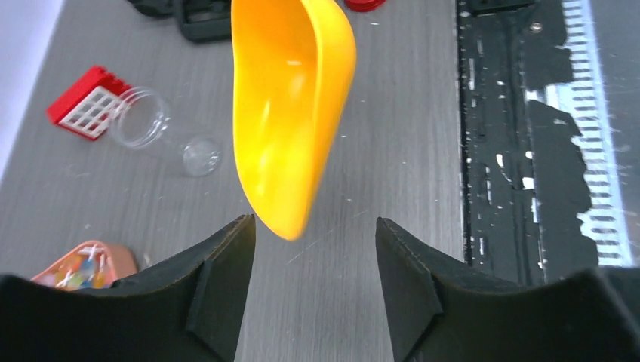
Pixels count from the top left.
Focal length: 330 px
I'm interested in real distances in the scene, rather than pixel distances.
> Kindly provide the distance between the point at (384, 314) and the point at (477, 201).
14.6cm
> Kindly provide the distance between the point at (496, 284) and the point at (575, 136).
32.8cm
> Kindly provide the distance between the point at (285, 197) and the point at (220, 40).
41.2cm
> At what distance from the camera does the point at (384, 314) appear?
32.2cm
